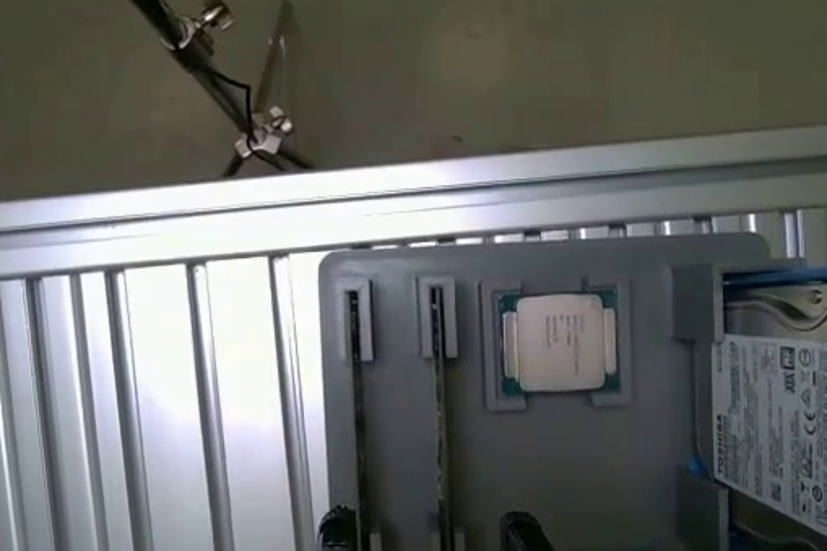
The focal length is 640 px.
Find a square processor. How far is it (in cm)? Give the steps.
Location: (558, 337)
Edge pixels: (502, 345), (614, 340)
Size in pixels = √((614 - 502)² + (345 - 340)²) = 112 px
True size ≈ 4.9 cm
Depth = focal length · true size / size in pixels = 640 · 4.9 / 112 = 28.0 cm
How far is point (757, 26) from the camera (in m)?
1.154
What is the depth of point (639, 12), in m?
1.158
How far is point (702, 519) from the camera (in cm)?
26.9
